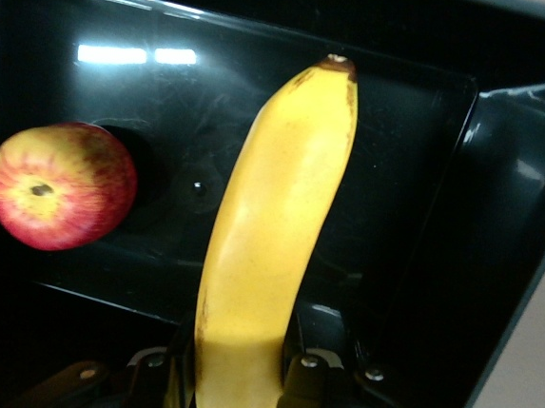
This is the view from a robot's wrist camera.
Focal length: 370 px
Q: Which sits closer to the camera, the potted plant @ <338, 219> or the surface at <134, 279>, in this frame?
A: I'd need a view that shows the potted plant, and this one doesn't.
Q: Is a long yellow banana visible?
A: yes
